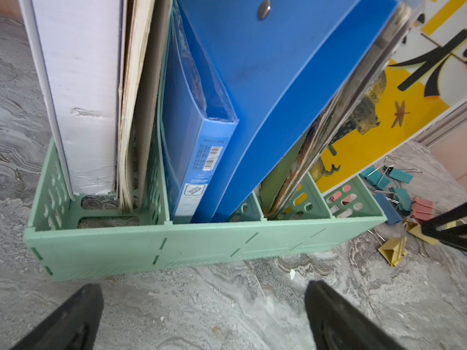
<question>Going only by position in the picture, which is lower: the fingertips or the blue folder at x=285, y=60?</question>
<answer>The fingertips</answer>
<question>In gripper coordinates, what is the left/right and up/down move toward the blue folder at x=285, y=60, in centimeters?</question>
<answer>Right: 3.4 centimeters, then up: 8.5 centimeters</answer>
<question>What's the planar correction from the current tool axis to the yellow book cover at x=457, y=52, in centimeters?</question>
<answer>Right: 21.1 centimeters, then up: 8.7 centimeters</answer>
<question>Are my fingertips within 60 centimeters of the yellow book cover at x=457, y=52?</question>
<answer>Yes</answer>
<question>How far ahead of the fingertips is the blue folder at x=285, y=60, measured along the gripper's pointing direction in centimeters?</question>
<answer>Around 3.8 centimeters</answer>
